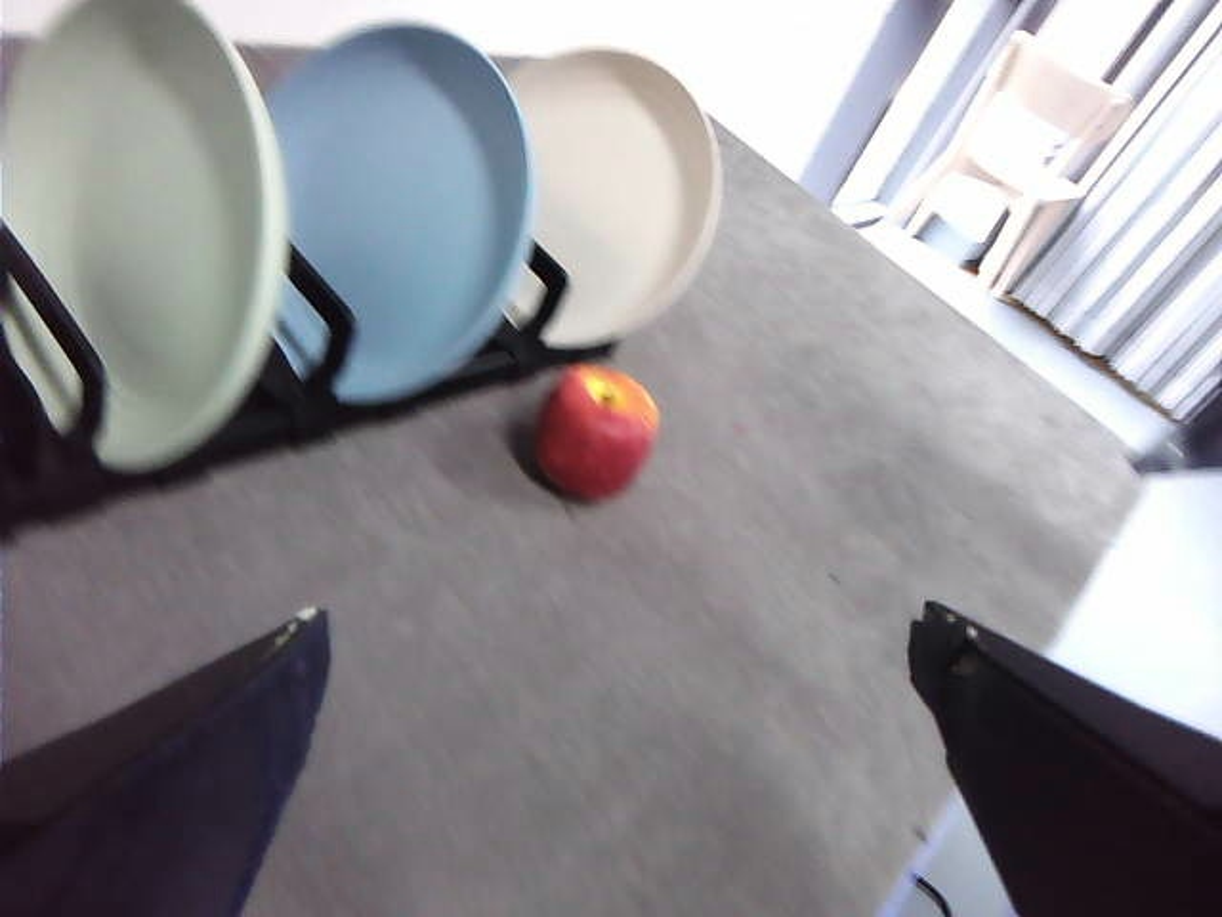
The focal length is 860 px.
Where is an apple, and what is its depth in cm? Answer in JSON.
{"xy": [596, 432], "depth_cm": 47.6}
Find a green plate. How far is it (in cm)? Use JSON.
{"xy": [134, 218], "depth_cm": 40.4}
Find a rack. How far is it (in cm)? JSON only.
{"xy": [289, 409], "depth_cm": 45.1}
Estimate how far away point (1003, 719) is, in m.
0.108
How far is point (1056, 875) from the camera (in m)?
0.099
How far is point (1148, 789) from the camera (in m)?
0.084
